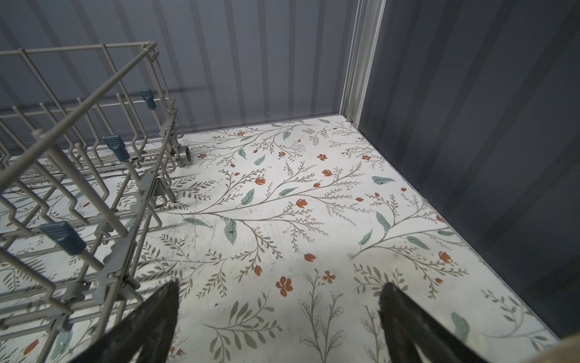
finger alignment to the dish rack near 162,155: 0.133m left, then 0.008m up
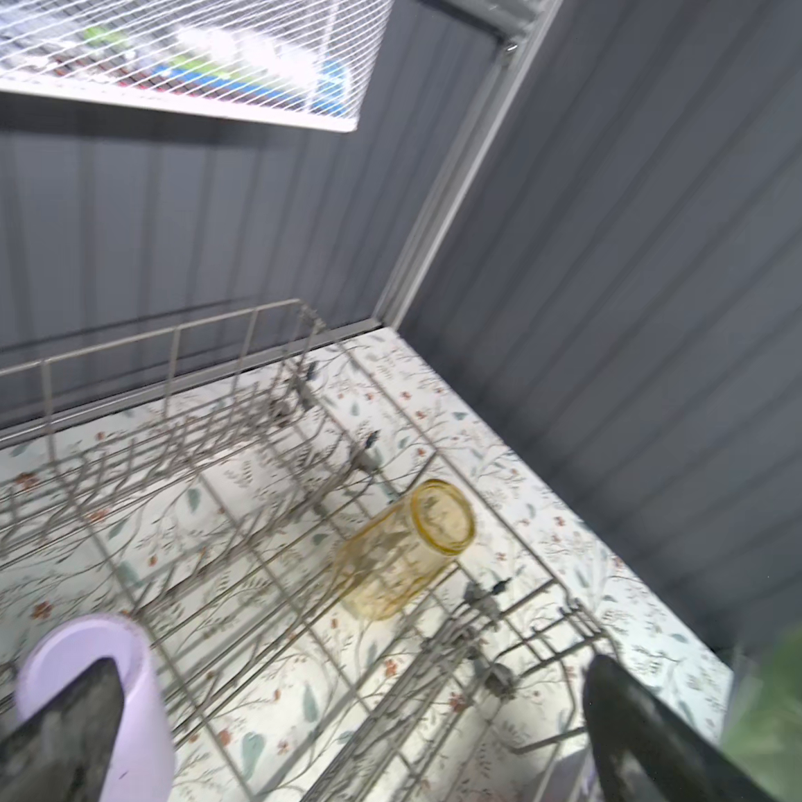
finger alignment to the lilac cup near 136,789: 0.119m left, then 0.201m down
